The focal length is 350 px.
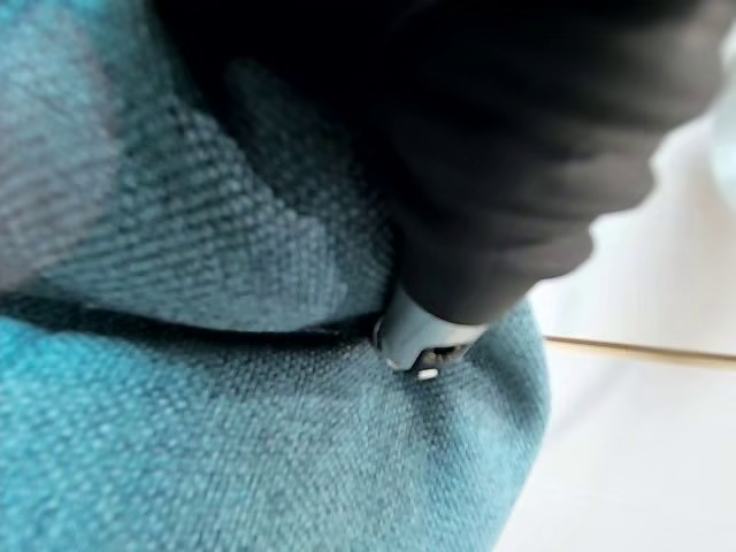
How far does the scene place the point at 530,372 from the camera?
0.10 meters

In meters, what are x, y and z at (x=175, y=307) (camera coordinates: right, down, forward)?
(-0.041, 0.005, 0.071)

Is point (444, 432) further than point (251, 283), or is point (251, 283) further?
point (444, 432)

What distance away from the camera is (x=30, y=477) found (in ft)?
0.21

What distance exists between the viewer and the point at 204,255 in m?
0.07

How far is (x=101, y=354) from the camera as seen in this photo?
0.07m

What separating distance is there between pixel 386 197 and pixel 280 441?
0.211 ft

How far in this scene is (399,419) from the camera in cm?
10.1

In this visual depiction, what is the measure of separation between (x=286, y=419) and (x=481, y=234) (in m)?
0.06

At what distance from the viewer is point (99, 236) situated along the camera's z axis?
63 millimetres

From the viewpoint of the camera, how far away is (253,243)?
0.07 metres

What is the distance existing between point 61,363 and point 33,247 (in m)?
0.03

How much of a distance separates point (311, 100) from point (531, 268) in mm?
51

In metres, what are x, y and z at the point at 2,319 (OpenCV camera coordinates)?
(-0.083, 0.007, 0.076)

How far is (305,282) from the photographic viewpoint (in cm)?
7.4

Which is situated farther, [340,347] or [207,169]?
[340,347]

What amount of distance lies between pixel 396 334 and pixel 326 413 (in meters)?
0.03

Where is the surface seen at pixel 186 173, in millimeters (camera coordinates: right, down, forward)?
(-33, -19, 60)

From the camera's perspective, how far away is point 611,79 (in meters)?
0.04
